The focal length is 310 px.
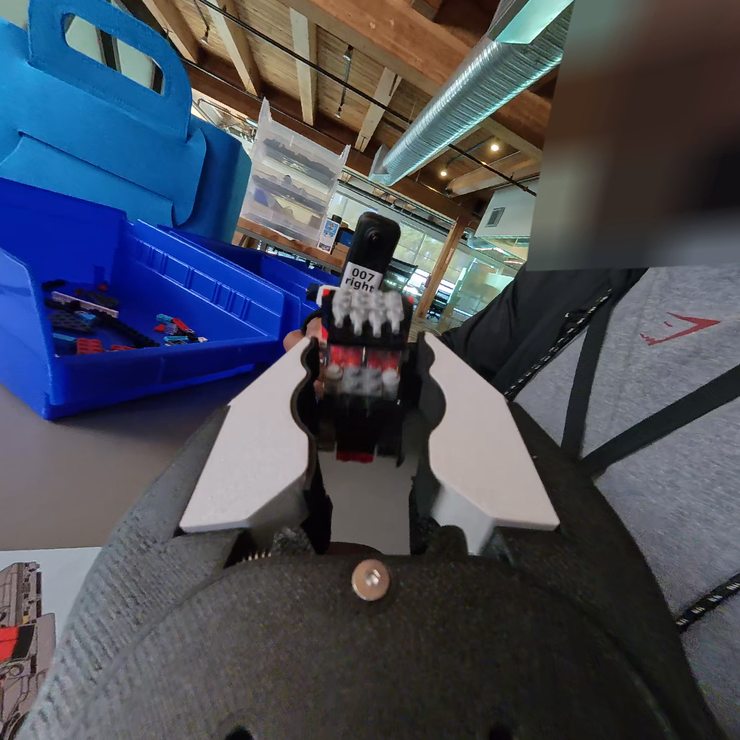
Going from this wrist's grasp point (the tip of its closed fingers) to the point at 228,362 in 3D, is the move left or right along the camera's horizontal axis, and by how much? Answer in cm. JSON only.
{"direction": "left", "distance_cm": 13.7}

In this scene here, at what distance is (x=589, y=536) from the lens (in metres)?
0.060

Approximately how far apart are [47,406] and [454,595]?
262 millimetres

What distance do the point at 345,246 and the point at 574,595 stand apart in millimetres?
1711

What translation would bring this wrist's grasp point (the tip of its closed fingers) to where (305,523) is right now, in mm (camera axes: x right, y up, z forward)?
(-41, -114, 46)

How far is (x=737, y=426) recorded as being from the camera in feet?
0.627

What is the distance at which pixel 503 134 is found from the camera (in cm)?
349.7

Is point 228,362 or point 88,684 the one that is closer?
point 88,684

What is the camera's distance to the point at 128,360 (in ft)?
0.691

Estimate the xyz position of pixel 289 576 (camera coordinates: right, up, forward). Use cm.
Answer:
(-1.3, -3.4, 5.1)

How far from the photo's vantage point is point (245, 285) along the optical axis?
0.364 meters

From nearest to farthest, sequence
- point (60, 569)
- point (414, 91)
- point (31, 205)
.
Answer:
point (60, 569) → point (31, 205) → point (414, 91)

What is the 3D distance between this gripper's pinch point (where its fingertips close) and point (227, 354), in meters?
0.192

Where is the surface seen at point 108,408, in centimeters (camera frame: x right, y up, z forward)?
(-19.6, -2.9, 23.3)

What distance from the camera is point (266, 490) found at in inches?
2.70

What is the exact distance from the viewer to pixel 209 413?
0.903ft

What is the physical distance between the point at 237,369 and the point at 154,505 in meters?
0.293

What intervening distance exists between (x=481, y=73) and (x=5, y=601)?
3.265 meters

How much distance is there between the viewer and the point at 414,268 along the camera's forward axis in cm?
250.0

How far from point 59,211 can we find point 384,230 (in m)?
0.379

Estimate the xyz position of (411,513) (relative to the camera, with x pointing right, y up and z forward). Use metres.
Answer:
(0.034, -0.118, 0.255)

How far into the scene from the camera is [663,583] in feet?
0.655

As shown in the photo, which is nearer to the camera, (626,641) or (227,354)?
(626,641)

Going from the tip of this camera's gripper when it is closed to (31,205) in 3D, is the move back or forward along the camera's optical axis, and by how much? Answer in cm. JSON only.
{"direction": "forward", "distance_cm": 18.3}

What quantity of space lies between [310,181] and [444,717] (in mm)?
1853

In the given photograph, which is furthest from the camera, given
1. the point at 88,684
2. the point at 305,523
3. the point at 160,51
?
the point at 160,51

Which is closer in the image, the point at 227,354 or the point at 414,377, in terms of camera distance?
the point at 414,377
